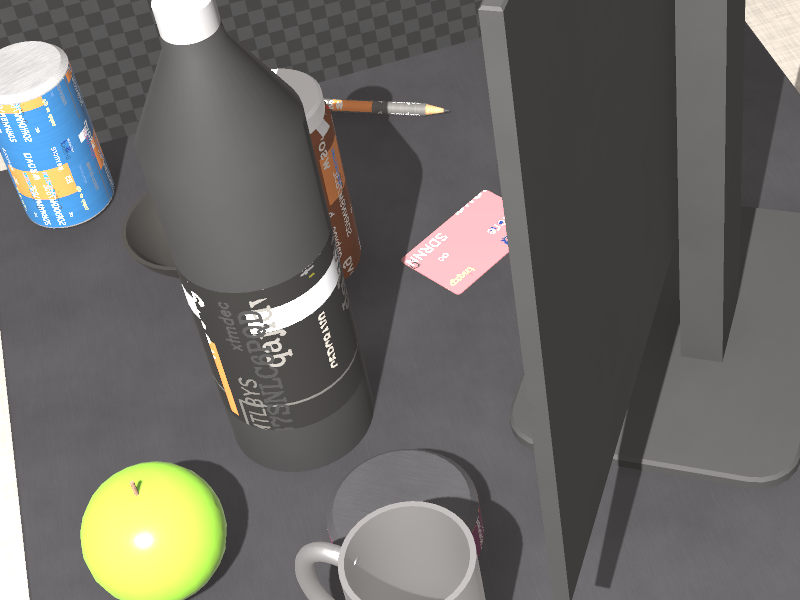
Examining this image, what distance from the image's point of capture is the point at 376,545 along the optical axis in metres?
0.78

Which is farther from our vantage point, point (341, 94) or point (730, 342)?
point (341, 94)

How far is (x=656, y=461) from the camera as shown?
2.895 feet

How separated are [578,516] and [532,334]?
0.495 ft

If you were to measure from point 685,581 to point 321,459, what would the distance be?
0.23 m

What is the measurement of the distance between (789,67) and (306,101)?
4.877 feet

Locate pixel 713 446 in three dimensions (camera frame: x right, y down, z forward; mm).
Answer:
(178, 83, 884)

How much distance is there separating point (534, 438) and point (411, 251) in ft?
1.40

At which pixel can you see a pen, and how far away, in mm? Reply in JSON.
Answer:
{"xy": [383, 107], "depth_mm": 1140}

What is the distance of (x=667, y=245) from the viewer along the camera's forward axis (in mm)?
838

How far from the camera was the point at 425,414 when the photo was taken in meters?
0.94

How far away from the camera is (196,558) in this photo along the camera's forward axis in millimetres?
836

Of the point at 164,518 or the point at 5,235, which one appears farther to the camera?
the point at 5,235

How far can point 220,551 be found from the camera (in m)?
0.85

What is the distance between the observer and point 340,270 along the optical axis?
2.837ft

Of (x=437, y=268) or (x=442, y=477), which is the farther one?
(x=437, y=268)

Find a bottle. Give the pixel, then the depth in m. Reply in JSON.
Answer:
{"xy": [252, 243], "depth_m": 0.792}

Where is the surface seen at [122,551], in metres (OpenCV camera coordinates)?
(-0.147, 0.134, 0.825)

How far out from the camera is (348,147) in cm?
112.7
